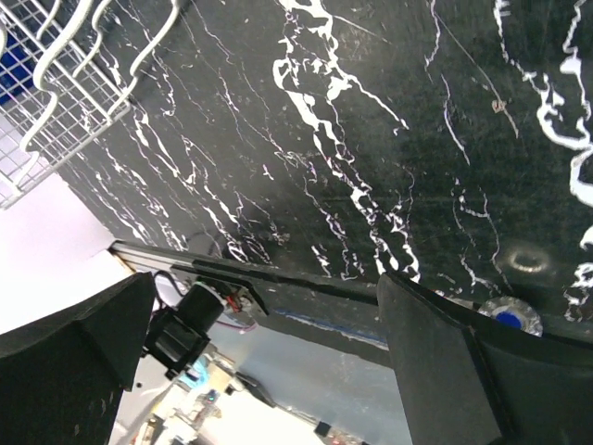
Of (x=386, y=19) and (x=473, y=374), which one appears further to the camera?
(x=386, y=19)

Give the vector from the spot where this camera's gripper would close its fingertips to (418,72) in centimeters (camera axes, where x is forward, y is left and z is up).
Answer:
(5.8, -7.3, 9.6)

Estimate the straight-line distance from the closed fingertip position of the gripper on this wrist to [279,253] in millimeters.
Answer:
277

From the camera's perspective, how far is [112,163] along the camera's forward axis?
0.497 m

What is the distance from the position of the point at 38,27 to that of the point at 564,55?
419mm

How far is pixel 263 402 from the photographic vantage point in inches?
42.84

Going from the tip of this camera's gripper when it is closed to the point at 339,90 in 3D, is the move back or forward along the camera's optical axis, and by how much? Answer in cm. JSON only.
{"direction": "forward", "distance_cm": 9.1}

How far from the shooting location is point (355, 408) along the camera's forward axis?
0.672 m

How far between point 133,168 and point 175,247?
0.515 ft

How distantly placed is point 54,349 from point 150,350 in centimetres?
47.5

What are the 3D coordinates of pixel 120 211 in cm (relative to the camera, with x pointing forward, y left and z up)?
(61.4, 27.6, 1.7)

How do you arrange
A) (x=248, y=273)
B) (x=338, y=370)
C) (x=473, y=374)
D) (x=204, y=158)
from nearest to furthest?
(x=473, y=374)
(x=204, y=158)
(x=248, y=273)
(x=338, y=370)

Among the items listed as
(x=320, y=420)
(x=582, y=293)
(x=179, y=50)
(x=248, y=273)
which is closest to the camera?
(x=582, y=293)

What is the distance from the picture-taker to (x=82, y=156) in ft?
1.758

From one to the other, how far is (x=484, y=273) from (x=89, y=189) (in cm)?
57.4

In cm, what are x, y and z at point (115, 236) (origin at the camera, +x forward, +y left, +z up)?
(73.5, 34.2, -2.7)

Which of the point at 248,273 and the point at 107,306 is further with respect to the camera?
the point at 248,273

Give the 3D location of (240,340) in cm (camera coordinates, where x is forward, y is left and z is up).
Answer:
(77.2, 11.0, -22.9)

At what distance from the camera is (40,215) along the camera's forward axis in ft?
2.295

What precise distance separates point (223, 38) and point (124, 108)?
16.6cm

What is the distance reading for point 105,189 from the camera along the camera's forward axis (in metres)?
0.579

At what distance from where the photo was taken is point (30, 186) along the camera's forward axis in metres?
0.317

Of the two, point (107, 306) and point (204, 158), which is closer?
point (107, 306)

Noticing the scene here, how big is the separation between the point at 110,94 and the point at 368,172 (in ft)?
0.880

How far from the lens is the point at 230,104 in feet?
0.980

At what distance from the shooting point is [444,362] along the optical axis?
0.095m

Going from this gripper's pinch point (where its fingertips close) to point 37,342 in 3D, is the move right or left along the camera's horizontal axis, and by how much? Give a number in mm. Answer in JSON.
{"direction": "left", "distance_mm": 40}
